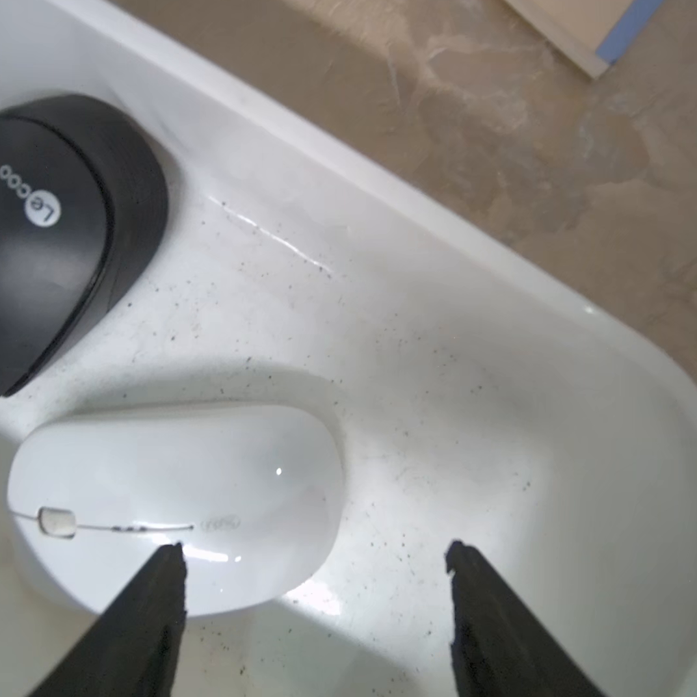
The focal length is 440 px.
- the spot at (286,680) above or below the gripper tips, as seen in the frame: Below.
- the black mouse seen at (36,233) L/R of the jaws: Left.
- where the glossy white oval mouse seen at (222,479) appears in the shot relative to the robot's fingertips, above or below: Above.
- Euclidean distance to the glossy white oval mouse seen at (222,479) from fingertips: 5 cm.
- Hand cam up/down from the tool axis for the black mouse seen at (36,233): Up.
